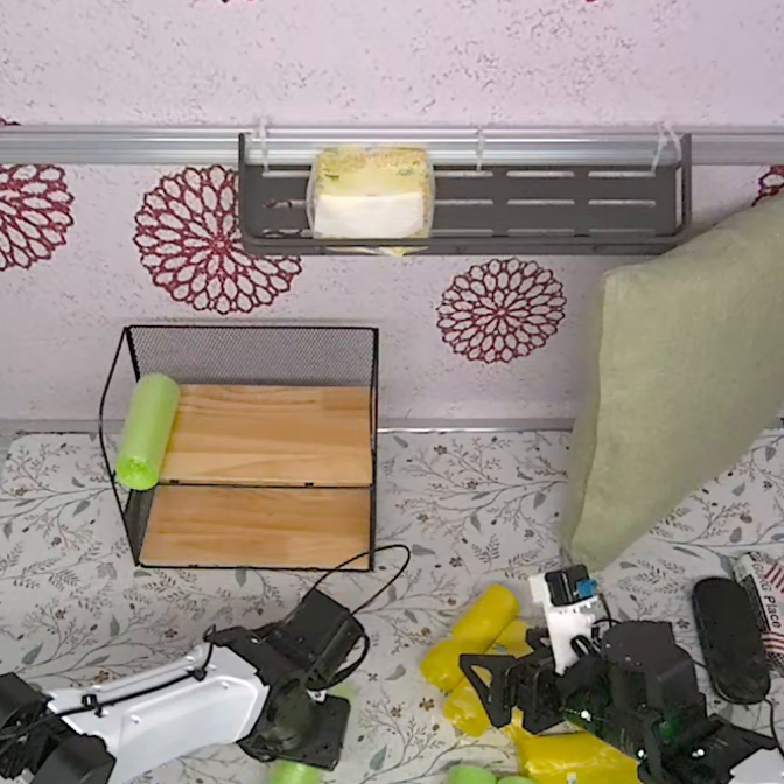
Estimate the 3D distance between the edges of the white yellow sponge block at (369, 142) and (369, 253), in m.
0.115
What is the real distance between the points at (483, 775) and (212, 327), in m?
0.672
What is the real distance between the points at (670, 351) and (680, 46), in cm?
32.0
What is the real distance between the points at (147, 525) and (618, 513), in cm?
57.8
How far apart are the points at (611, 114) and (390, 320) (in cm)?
35.8
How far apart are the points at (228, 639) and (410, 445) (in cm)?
60.4
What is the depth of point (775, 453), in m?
1.211
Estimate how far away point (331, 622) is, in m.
0.742
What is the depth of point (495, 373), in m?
1.231
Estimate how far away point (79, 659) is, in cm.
100.3
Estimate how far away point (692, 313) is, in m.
0.846
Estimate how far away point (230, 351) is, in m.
1.172
